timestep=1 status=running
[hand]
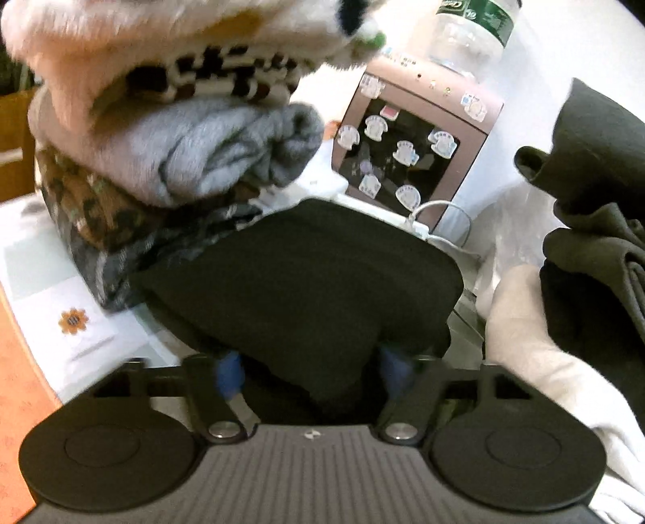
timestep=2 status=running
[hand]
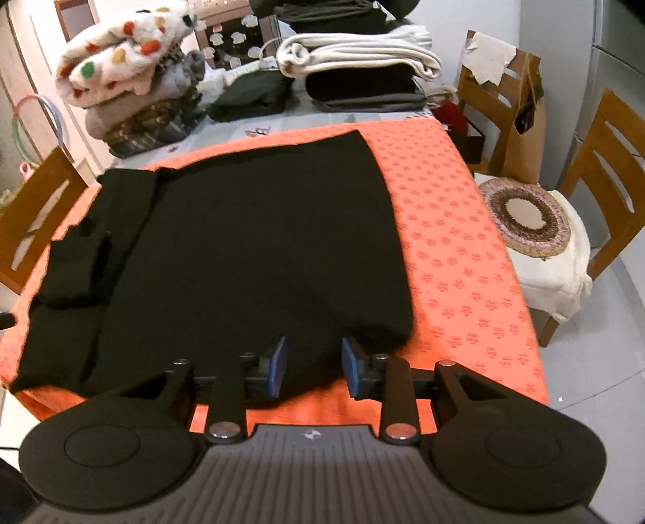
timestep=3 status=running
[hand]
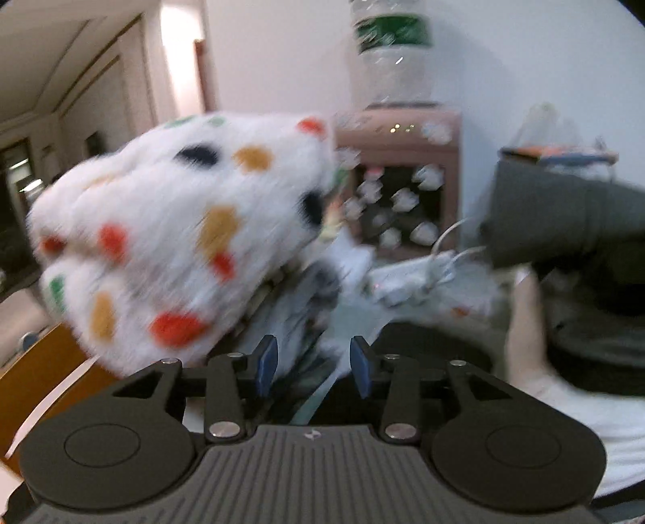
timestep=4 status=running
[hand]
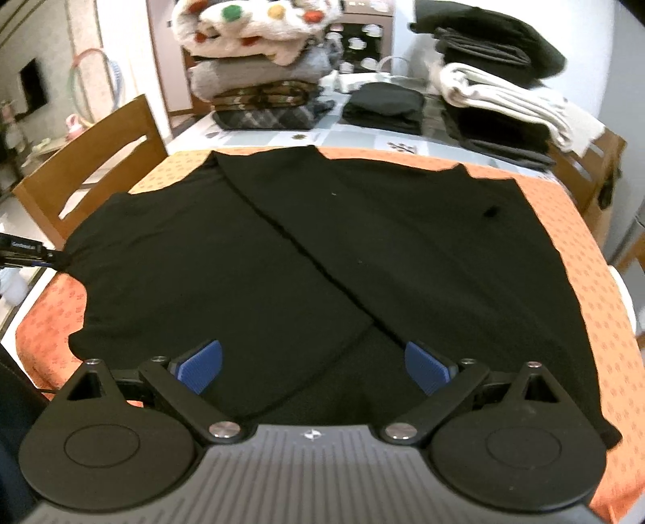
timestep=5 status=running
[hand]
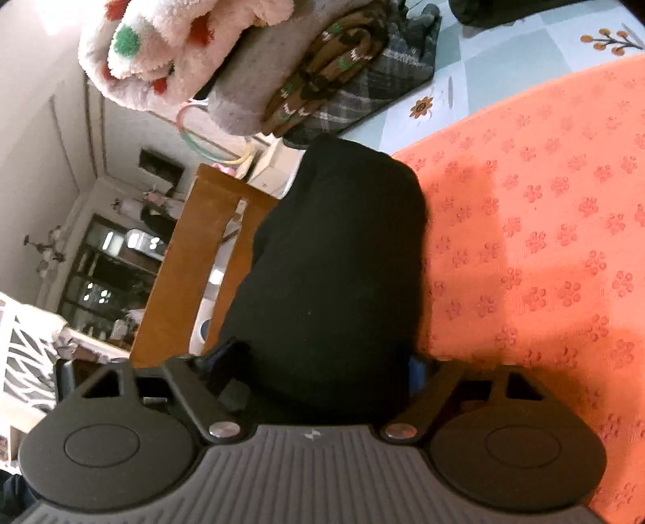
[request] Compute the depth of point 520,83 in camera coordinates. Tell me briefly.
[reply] That's 14.9 cm.
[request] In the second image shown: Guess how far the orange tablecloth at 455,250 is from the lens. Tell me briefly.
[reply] It's about 29.8 cm away.
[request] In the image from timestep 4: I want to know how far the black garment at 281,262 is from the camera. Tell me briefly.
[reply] I'd say 30.2 cm.
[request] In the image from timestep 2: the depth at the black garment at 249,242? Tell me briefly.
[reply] Looks like 33.2 cm.
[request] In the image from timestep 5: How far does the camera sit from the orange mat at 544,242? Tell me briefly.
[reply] Looks like 11.4 cm.
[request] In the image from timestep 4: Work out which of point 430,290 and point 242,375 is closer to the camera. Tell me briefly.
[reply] Should be point 242,375.
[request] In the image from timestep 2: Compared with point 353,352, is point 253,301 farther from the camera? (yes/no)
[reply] yes
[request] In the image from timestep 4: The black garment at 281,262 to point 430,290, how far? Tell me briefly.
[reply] The distance is about 14.7 cm.
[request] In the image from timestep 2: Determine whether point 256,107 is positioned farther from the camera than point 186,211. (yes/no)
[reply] yes
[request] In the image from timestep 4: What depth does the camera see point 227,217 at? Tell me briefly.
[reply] It's about 35.9 cm away.
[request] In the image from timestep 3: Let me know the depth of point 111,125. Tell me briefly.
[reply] Depth: 237.7 cm.
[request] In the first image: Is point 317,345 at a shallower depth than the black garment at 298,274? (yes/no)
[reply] yes
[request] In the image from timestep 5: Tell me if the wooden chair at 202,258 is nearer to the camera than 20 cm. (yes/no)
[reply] no
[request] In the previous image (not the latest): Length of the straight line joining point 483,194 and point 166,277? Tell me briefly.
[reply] approx 42.6 cm
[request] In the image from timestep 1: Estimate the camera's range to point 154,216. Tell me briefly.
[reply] 19.3 cm, roughly.
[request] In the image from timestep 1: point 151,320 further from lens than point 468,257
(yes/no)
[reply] no
